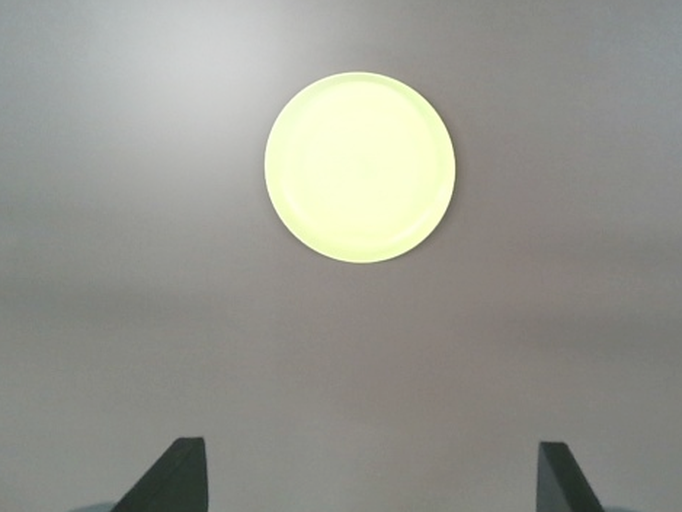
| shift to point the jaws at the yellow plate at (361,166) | 39 mm left, then 97 mm up |
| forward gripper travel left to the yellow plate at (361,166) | 409 mm |
